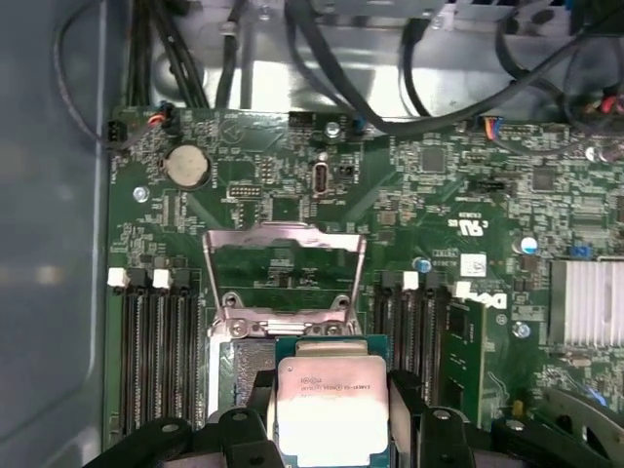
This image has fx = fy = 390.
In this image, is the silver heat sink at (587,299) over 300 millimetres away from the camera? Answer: No
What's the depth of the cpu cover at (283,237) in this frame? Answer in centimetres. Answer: Roughly 19.4 centimetres
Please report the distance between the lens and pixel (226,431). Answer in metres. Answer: Roughly 0.102 metres
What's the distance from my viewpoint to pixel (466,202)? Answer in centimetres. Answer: Roughly 19.7 centimetres
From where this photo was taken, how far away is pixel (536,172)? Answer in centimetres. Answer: Roughly 19.8 centimetres
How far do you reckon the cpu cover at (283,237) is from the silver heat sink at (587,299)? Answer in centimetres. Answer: Roughly 15.3 centimetres
